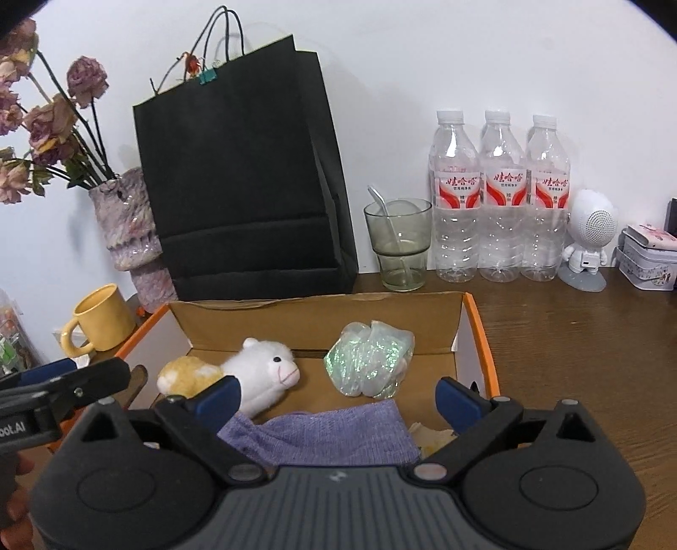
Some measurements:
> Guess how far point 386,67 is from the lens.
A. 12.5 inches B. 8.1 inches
A. 12.5 inches
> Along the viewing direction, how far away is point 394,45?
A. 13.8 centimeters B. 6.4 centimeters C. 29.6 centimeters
C. 29.6 centimeters
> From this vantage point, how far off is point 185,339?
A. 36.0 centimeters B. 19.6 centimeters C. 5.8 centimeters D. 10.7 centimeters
A. 36.0 centimeters
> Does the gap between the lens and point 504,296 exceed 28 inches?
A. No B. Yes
A. No
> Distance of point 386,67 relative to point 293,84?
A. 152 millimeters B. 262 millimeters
A. 152 millimeters
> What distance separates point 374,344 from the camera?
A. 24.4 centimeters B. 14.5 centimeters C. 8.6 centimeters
A. 24.4 centimeters
